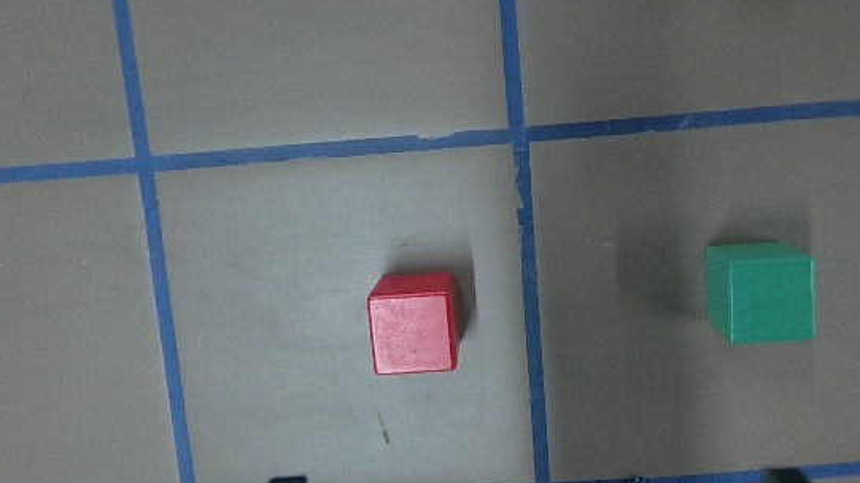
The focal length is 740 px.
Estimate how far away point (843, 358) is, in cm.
48.6
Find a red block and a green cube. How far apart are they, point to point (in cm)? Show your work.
Red block: pixel (412, 307), depth ≈ 43.3 cm
Green cube: pixel (762, 299), depth ≈ 42.2 cm
Offset in the image plane ≈ 20.0 cm
Depth offset = 43.3 - 42.2 = 1.1 cm
Straight-line distance = sqrt(offset in the image plane^2 + depth offset^2) = sqrt(20.0^2 + 1.1^2) = 20.0 cm
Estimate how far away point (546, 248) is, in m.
0.478
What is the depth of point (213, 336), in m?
0.497
